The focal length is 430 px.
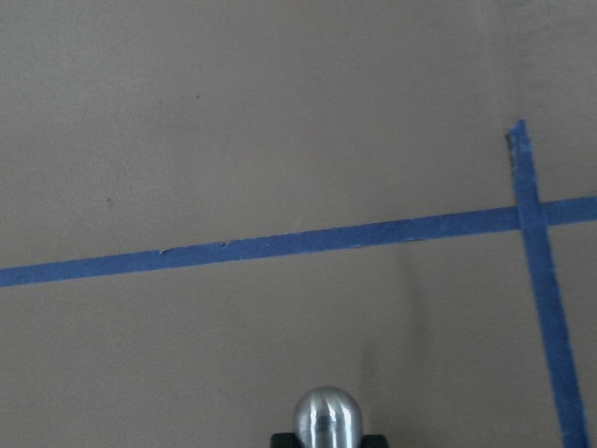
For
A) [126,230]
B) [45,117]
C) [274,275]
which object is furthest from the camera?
[45,117]

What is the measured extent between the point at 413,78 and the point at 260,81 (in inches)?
2.89

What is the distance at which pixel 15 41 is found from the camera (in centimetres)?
25.6

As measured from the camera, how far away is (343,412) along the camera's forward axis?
0.160 m

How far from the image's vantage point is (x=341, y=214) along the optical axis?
196 millimetres

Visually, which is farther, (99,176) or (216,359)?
(99,176)

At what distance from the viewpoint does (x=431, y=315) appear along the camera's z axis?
0.593ft

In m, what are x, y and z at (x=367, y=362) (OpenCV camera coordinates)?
(0.029, 0.057, 0.183)

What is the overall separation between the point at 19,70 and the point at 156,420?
0.693ft

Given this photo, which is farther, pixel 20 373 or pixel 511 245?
pixel 20 373

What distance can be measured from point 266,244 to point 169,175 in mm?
63

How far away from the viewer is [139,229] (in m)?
0.218

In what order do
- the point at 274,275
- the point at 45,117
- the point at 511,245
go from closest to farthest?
1. the point at 511,245
2. the point at 274,275
3. the point at 45,117

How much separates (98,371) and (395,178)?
0.553 feet

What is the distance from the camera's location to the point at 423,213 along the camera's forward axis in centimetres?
18.8

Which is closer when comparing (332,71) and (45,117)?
(332,71)

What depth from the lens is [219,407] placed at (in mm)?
195

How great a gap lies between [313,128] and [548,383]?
14.5 centimetres

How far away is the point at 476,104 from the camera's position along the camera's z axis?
0.623 ft

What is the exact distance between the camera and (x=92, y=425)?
0.207 m

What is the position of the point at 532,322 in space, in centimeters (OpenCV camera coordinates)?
(9.2, 3.8, 17.2)

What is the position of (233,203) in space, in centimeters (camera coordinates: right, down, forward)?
(-3.1, -1.1, 20.8)

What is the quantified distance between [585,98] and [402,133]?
2.97 inches
